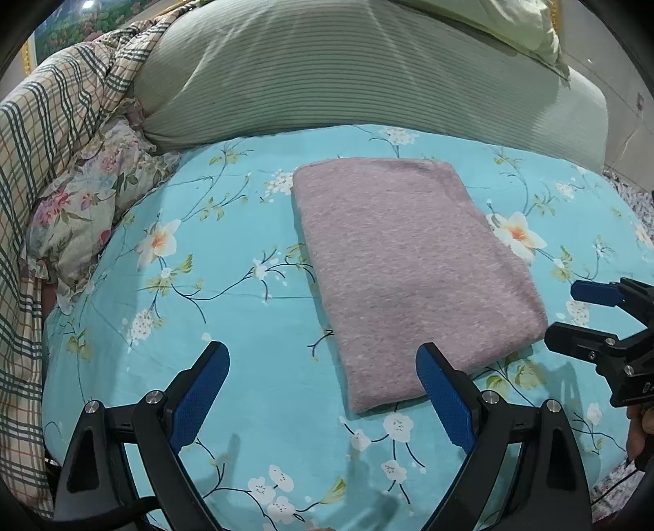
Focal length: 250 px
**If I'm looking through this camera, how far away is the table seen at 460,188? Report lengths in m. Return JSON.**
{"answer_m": null}

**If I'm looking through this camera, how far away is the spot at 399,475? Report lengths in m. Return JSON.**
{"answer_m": 0.167}

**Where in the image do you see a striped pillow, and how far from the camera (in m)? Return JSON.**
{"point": [327, 74], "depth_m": 0.384}

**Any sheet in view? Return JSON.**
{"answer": true}

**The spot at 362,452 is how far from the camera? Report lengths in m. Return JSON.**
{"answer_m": 0.186}

